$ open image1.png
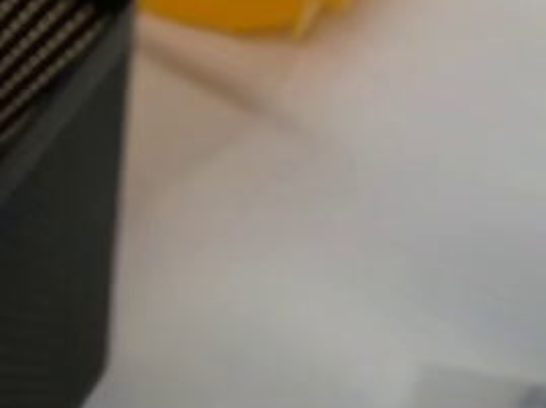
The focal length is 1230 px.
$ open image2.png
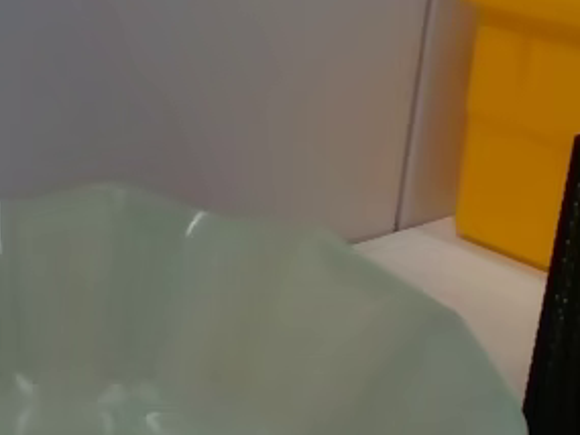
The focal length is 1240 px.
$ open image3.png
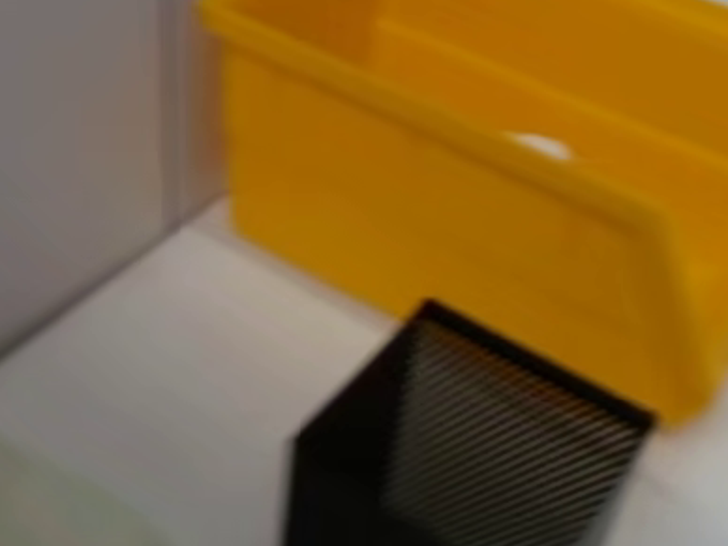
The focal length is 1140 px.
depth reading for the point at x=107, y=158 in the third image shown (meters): 0.447
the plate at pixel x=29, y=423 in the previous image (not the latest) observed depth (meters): 0.373
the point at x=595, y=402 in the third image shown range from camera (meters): 0.322
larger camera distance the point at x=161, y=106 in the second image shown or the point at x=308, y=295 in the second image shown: point at x=161, y=106 in the second image shown
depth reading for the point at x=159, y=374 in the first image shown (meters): 0.257
